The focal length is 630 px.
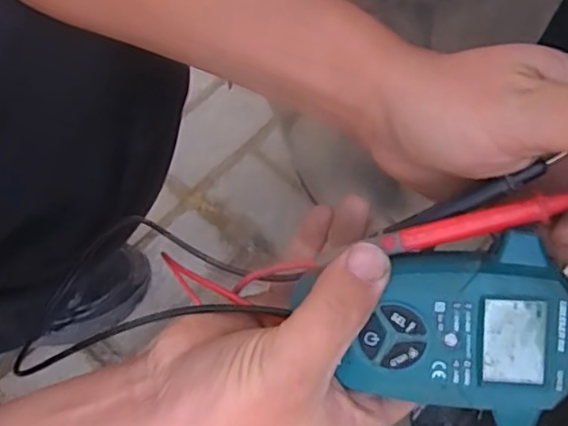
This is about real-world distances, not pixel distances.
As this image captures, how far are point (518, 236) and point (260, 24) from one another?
0.447ft

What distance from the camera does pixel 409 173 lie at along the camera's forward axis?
0.893ft

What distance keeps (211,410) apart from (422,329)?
85mm

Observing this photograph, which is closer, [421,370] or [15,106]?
[421,370]

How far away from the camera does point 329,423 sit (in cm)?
24.6

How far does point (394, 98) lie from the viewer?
0.249m

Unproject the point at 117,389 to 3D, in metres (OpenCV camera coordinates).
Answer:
(-0.068, 0.072, 0.257)

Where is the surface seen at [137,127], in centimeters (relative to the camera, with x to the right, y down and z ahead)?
(-8.9, -5.2, 38.1)

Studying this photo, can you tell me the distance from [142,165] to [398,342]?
207 mm

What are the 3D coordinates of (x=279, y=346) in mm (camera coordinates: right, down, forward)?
(-2, 48, 227)

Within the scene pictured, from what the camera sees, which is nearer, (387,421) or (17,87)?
(387,421)

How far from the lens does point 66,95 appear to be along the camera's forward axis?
0.375m

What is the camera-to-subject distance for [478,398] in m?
0.243

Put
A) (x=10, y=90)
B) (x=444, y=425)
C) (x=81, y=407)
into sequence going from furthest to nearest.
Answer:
(x=444, y=425)
(x=10, y=90)
(x=81, y=407)

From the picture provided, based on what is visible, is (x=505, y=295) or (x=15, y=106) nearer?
(x=505, y=295)

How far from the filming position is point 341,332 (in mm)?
226

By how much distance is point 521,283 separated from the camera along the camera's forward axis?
0.756ft

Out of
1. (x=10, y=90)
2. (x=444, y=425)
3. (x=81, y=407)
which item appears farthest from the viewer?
(x=444, y=425)

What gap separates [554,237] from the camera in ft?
0.766

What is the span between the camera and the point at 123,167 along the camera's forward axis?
38.4 centimetres

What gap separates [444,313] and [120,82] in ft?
0.784

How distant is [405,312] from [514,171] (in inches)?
2.63

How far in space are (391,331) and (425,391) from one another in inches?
1.09
